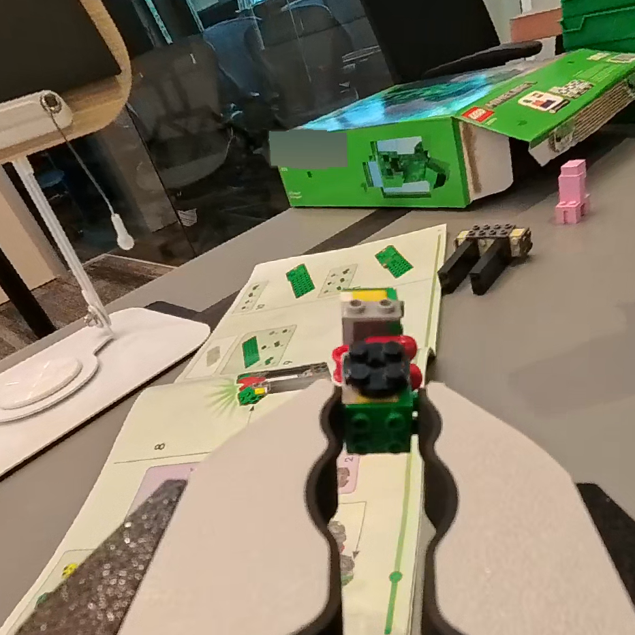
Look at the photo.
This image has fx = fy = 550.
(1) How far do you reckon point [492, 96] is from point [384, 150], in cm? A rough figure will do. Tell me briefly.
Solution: Approximately 10 centimetres.
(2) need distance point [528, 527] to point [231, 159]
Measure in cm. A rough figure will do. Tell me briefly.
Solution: Looks like 372 centimetres.
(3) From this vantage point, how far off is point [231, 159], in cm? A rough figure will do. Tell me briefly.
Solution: 365 centimetres or so.
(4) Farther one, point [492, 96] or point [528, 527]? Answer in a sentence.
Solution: Point [492, 96] is more distant.
